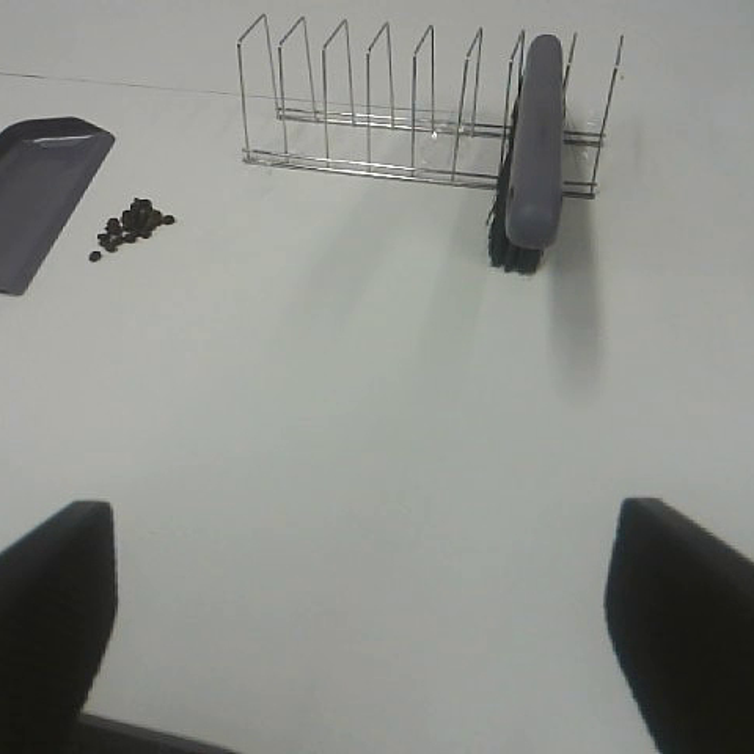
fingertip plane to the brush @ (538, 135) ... 14.9 in
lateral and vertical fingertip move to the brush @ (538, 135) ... 4.4 in to the right, 0.9 in up
